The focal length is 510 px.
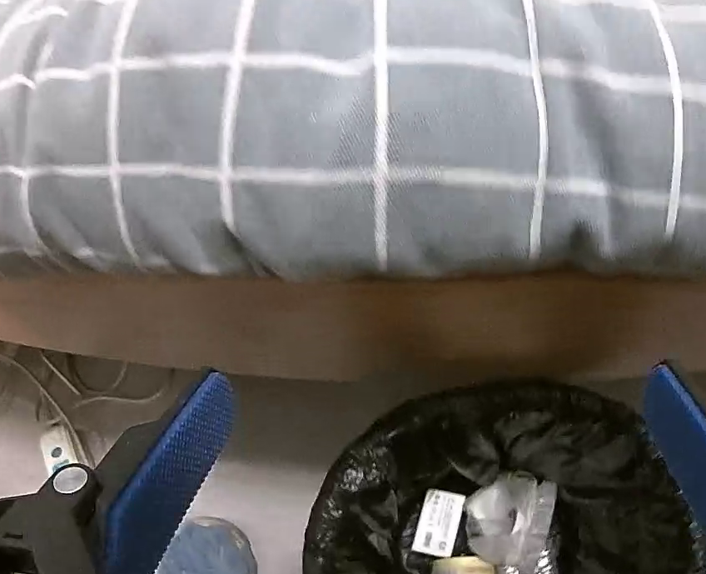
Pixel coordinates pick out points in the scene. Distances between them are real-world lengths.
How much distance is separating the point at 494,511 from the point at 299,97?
1.506 feet

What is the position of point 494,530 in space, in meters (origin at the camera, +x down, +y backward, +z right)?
(0.252, -0.468, 0.134)

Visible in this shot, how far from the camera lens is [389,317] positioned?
25.6 centimetres

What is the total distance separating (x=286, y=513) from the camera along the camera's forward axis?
0.571 m

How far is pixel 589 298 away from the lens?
0.731 ft

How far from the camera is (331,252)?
162mm

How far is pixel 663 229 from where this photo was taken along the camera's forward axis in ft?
0.472

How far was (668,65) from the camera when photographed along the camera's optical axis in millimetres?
130

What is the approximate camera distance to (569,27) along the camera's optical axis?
13.8cm

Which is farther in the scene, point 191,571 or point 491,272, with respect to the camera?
point 191,571

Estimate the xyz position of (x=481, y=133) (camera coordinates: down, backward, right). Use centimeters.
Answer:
(-4.5, -14.2, 3.7)

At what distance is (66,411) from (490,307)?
0.656 meters

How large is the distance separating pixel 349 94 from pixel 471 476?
0.398 metres

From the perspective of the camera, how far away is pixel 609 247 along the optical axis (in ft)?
0.503

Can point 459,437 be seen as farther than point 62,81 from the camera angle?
Yes

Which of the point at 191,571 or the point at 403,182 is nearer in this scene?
the point at 403,182

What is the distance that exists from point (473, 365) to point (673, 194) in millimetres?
204

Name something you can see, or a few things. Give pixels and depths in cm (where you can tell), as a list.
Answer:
- round waste bin [507,570]: 46.9 cm
- crumpled clear plastic wrapper [512,514]
- small white labelled packet [438,523]: 48.1 cm
